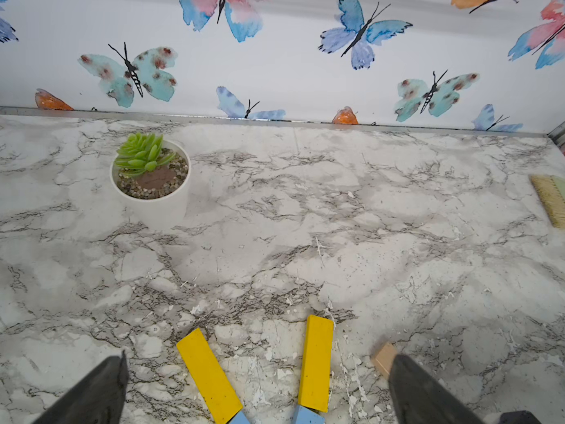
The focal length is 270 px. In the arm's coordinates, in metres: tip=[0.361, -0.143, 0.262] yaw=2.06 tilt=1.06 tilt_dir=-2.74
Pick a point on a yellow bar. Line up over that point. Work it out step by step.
Yellow bar: pixel (211, 382)
Going straight down, the gripper lands at: (217, 391)
Gap right in the image ≈ -0.007 m
Gap up in the image ≈ 0.008 m
Image right, in the arm's axes = (cos(yaw), sin(yaw)) = (cos(2.06), sin(2.06)) = (-0.470, 0.883)
Image up, in the arm's axes = (-sin(yaw), cos(yaw)) = (-0.883, -0.470)
Move = gap right × image right + gap up × image up = -0.007 × (-0.470, 0.883) + 0.008 × (-0.883, -0.470) = (-0.004, -0.010) m
Target = tip + move = (0.361, -0.143) + (-0.004, -0.010) = (0.357, -0.153) m
Distance to move = √((-0.004)² + (-0.010)²) = 0.011 m
Already lined up (within 0.02 m)? 0.011 < 0.02, so yes
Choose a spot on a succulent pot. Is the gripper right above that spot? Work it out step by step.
Succulent pot: pixel (162, 211)
Going straight down, the gripper lands at: (217, 391)
Gap right in the image ≈ -0.081 m
Gap up in the image ≈ 0.174 m
Image right, in the arm's axes = (cos(yaw), sin(yaw)) = (cos(2.06), sin(2.06)) = (-0.470, 0.883)
Image up, in the arm's axes = (-sin(yaw), cos(yaw)) = (-0.883, -0.470)
Move = gap right × image right + gap up × image up = -0.081 × (-0.470, 0.883) + 0.174 × (-0.883, -0.470) = (-0.116, -0.153) m
Target = tip + move = (0.361, -0.143) + (-0.116, -0.153) = (0.245, -0.296) m
Distance to move = √((-0.116)² + (-0.153)²) = 0.192 m
Lined up (within 0.02 m)? 0.192 ≥ 0.02, so no
